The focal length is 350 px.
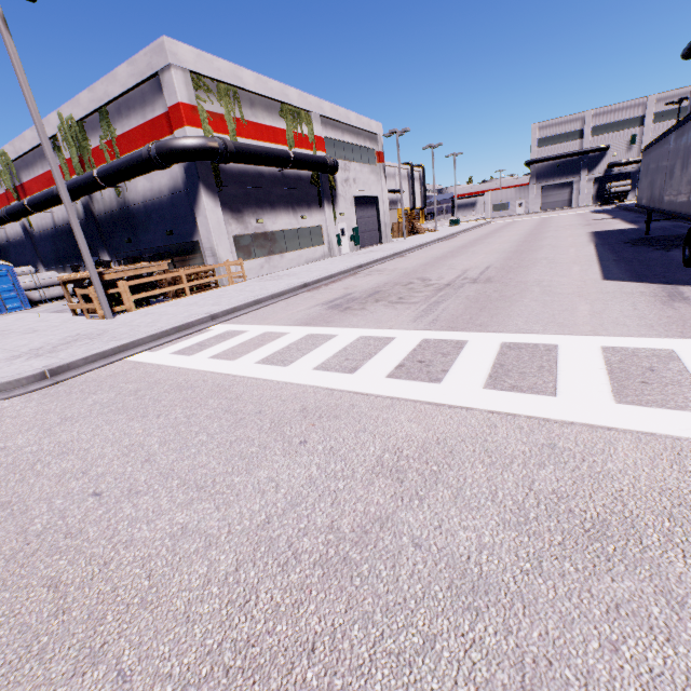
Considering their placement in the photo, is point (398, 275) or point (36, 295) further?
point (36, 295)

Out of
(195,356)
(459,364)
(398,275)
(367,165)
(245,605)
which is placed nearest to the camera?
(245,605)

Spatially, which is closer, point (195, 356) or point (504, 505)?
point (504, 505)

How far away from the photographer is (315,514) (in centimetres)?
293

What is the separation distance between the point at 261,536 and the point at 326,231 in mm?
26297

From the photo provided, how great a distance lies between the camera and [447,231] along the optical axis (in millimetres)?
39375

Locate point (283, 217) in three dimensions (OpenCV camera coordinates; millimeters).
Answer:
(-4071, -8390, 22656)

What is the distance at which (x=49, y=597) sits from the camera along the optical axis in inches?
99.3

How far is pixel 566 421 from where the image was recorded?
367 cm

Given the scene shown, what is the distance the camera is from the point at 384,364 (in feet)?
19.0

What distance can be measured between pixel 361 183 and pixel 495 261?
798 inches

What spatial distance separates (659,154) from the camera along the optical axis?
13734 millimetres

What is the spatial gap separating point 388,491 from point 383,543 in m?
0.53

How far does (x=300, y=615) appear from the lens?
7.10 feet

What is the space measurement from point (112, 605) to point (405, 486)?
2326mm

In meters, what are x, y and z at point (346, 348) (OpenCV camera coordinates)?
(0.01, 0.05, 6.85)

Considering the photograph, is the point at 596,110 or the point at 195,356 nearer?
the point at 195,356

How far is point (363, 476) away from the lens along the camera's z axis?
3.29 metres

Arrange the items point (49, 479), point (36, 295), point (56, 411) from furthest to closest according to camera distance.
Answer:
point (36, 295) → point (56, 411) → point (49, 479)

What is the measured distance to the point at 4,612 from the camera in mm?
2455

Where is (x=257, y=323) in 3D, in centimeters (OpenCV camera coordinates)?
(-253, -64, 993)

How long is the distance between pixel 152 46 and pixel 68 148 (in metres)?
10.3

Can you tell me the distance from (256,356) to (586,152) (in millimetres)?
75216
